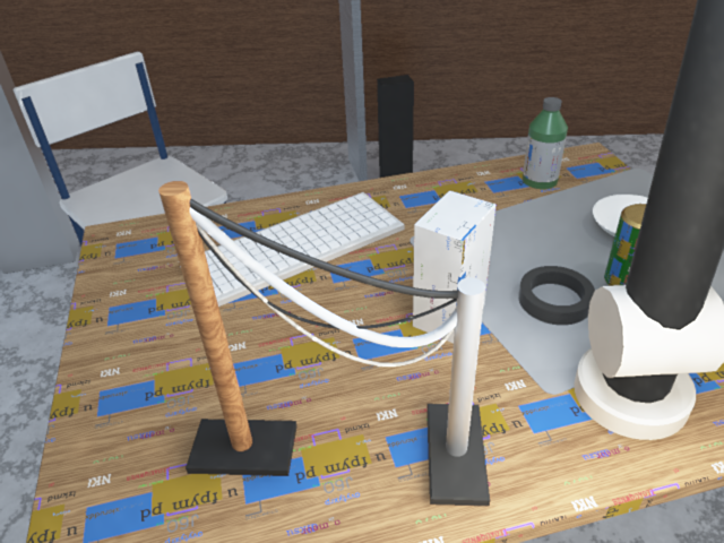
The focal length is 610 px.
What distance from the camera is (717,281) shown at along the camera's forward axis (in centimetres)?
92.1

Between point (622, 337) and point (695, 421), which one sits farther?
point (695, 421)

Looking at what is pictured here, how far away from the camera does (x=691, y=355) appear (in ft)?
2.11

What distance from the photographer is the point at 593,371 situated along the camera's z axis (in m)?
0.75

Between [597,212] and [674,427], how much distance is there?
1.455 ft

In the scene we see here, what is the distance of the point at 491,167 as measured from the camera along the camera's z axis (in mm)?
1214

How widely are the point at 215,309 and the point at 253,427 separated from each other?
21.5 centimetres

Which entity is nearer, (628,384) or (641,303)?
(641,303)

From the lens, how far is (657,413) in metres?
0.70

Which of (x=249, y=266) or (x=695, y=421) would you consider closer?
(x=249, y=266)

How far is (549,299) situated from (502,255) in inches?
4.73

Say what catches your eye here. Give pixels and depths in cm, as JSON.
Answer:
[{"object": "keyboard", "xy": [309, 236], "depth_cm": 102.6}, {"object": "bottle", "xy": [545, 146], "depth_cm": 109.0}, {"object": "box", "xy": [450, 252], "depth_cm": 75.3}]

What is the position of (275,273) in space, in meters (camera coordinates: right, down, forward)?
(-0.135, 0.003, 0.959)

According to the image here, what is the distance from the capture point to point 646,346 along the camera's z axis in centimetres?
63.8

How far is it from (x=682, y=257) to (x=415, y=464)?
1.171ft

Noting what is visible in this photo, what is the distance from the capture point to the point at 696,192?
1.809 ft

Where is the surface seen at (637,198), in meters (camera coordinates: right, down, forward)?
(0.476, -0.126, 1.060)

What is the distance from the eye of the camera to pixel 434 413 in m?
0.73
